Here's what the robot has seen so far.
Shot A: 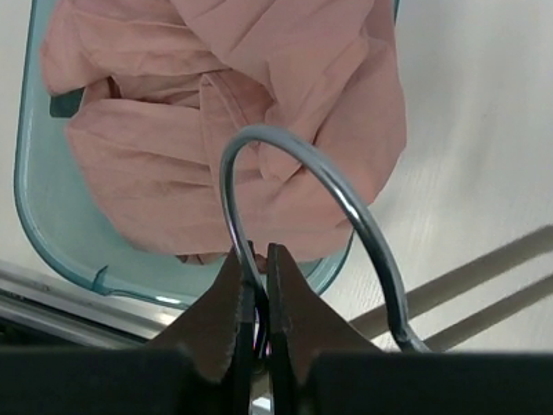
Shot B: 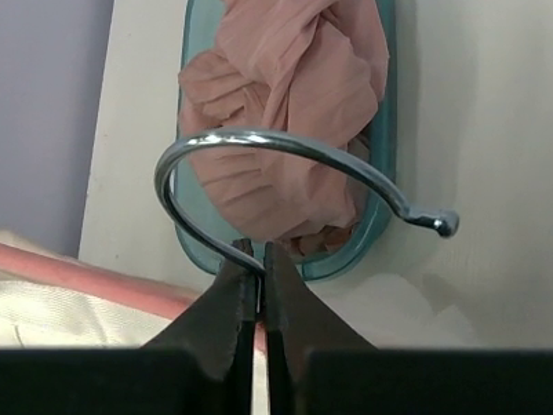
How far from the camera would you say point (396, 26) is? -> ~540mm
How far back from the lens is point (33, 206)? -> ~815mm
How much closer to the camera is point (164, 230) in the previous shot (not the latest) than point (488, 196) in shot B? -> 74mm
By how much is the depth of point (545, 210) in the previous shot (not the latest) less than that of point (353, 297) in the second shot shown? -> 114mm
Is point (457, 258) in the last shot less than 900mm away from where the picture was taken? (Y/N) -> Y
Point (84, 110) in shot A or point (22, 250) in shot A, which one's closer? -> Point (84, 110) in shot A
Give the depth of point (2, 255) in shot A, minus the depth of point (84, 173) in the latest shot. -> -381mm
